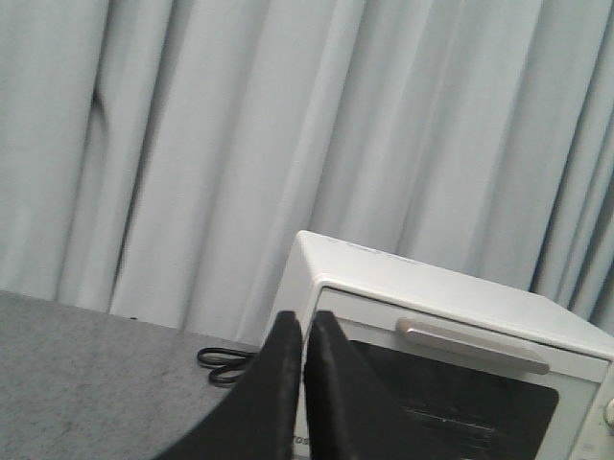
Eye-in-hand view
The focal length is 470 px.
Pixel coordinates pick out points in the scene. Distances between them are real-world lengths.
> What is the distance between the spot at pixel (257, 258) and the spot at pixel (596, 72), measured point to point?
The distance from the spot at pixel (257, 258) to the spot at pixel (596, 72) is 581 mm.
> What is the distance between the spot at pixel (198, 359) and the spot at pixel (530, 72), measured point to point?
The distance from the spot at pixel (198, 359) to the spot at pixel (530, 72) is 628 mm.
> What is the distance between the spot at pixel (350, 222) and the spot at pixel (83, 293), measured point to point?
The distance from the spot at pixel (350, 222) to the spot at pixel (83, 293) is 393 mm.
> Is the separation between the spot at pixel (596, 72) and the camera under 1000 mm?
yep
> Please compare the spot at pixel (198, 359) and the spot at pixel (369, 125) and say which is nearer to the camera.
Looking at the spot at pixel (198, 359) and the spot at pixel (369, 125), what sits nearer the lens is the spot at pixel (198, 359).
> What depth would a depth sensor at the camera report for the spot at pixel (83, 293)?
The depth of the spot at pixel (83, 293) is 664 mm.
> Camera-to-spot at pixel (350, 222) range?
The camera sees the spot at pixel (350, 222) at a depth of 718 mm.
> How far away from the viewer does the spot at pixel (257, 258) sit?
The camera is separated from the spot at pixel (257, 258) by 705 mm.
